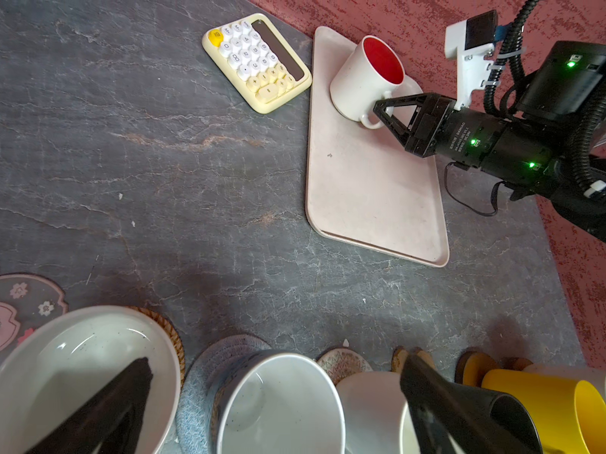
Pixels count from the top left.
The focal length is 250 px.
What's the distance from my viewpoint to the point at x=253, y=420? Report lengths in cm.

The camera is 23.1 centimetres from the point at x=253, y=420.

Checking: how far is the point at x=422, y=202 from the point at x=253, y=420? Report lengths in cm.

roughly 40.6 centimetres

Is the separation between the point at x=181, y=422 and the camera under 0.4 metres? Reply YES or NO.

YES

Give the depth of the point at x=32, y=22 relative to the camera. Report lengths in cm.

About 23.7 centimetres.

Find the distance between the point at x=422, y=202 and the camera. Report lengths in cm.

It's 47.5 centimetres away.

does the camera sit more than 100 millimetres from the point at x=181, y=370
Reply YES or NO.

YES

